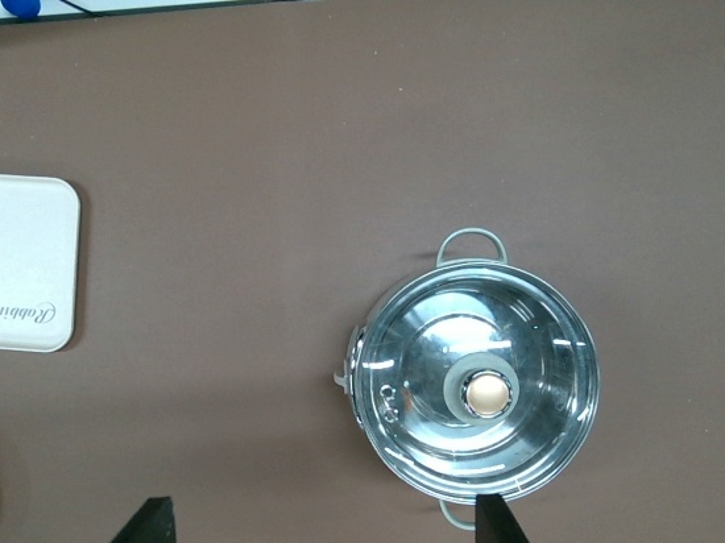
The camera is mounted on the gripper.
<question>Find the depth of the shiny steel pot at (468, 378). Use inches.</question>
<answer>18.2 inches</answer>
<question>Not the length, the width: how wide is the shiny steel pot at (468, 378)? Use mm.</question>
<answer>251 millimetres</answer>
